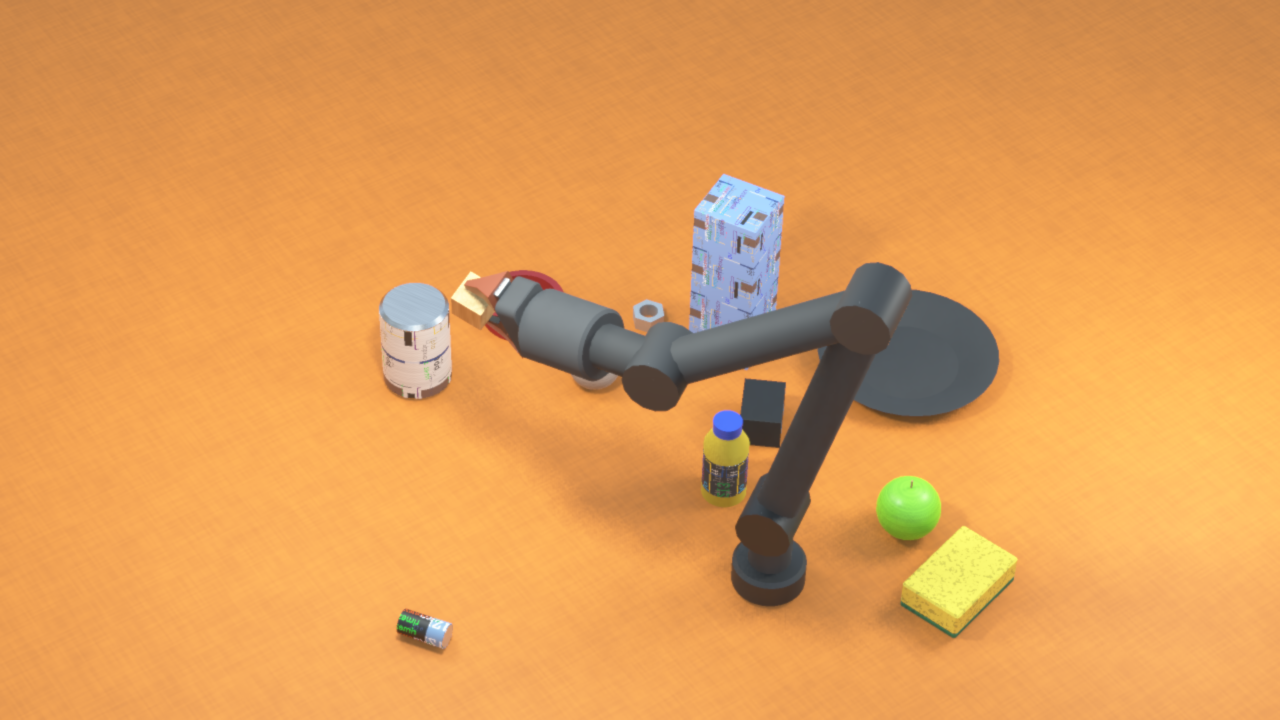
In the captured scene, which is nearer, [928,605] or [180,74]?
[928,605]

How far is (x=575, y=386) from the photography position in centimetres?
298.3

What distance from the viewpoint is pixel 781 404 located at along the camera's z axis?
9.560 feet

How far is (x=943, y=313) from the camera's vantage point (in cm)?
305.5

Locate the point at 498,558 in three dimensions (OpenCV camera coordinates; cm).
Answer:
(-14.4, 20.2, 280.5)

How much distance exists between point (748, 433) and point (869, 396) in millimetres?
147

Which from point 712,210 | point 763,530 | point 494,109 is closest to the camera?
point 763,530

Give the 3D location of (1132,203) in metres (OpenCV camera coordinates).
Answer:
(0.575, -0.183, 3.215)

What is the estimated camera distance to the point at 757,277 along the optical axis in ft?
9.58

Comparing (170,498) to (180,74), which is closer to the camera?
(170,498)

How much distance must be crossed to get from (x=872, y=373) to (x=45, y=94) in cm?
107.4

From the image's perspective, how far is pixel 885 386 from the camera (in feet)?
9.80

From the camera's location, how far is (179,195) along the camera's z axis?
3.19 metres

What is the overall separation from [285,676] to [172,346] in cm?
48.7

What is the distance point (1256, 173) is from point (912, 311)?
49.8 centimetres

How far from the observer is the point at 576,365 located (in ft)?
8.46

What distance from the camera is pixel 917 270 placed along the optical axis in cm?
312.5
